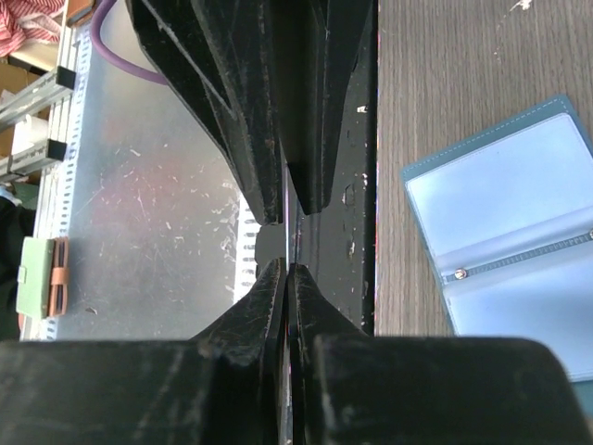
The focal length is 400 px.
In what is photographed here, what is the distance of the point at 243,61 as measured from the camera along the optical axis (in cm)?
9.7

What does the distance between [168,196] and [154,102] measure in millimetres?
127

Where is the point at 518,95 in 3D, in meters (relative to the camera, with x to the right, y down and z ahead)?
(0.135, -0.077, 0.243)

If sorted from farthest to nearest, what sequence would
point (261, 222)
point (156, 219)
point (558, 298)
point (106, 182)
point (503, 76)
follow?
point (106, 182) → point (156, 219) → point (503, 76) → point (558, 298) → point (261, 222)

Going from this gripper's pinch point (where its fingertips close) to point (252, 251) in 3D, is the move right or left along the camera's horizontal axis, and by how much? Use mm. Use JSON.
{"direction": "left", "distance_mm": 35}

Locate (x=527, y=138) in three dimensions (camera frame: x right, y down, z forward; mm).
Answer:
(131, -47, 226)

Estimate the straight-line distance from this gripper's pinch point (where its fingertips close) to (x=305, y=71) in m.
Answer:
0.071

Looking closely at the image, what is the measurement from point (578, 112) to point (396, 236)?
126 millimetres

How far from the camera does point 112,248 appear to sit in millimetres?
488

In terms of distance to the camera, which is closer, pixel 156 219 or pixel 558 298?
pixel 558 298

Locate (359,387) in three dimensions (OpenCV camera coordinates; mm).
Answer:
(5, 13, 32)

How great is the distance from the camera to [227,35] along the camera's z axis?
3.61 inches

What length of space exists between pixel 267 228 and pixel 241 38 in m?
0.254

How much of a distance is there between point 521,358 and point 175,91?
12.8 centimetres

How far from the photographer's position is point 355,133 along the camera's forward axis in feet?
1.010

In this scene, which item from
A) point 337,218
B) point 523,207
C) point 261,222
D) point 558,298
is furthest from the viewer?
point 337,218

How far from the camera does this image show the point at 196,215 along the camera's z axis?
0.402 meters

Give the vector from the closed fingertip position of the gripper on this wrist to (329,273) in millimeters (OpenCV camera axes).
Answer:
(29, 22, 155)

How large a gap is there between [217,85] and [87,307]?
1.585ft

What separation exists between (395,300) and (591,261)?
0.371ft

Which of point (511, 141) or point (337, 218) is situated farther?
point (337, 218)

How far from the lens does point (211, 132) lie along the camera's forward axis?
134 mm

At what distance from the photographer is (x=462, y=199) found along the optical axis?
0.243m

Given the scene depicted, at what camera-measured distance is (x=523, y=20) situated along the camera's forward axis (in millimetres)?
247

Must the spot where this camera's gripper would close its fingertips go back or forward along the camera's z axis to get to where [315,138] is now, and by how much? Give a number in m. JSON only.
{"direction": "back", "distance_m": 0.032}

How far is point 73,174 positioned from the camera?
1.908 feet

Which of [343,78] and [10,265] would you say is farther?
[10,265]
